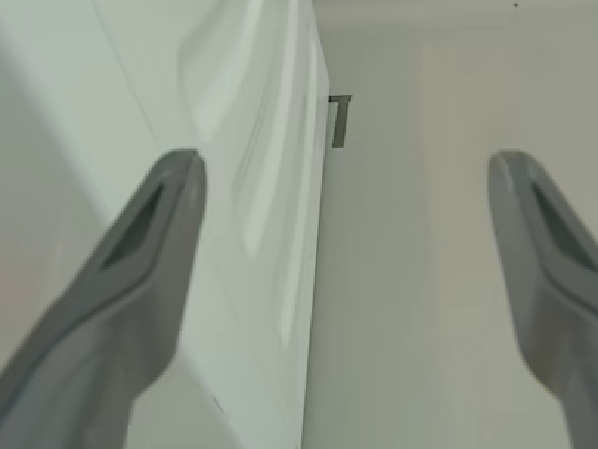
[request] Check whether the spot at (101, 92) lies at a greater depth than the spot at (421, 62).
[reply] no
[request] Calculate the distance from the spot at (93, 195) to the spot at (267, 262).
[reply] 8.7 in
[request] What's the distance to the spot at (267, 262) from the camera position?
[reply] 18.3 in
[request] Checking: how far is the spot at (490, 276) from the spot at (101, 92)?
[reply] 16.7 in
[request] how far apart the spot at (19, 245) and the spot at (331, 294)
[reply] 14.9 in
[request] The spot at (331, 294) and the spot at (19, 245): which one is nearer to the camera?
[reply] the spot at (19, 245)
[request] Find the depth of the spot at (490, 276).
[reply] 23.7 in
